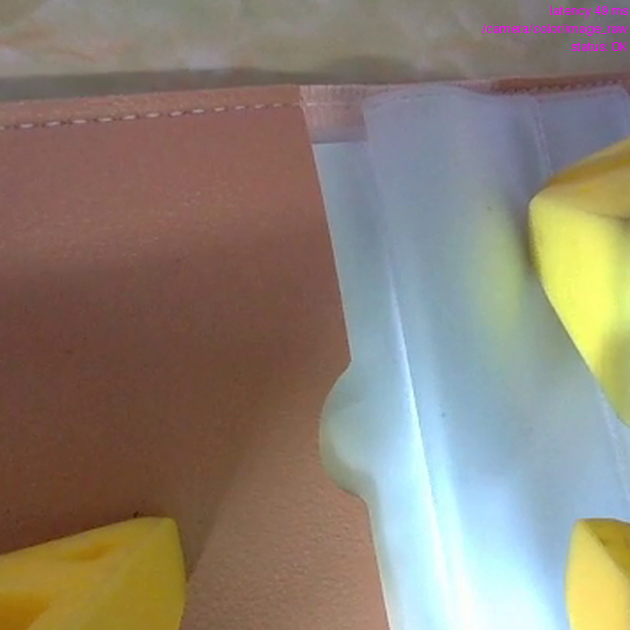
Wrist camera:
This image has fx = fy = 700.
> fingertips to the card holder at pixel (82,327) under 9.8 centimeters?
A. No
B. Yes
B.
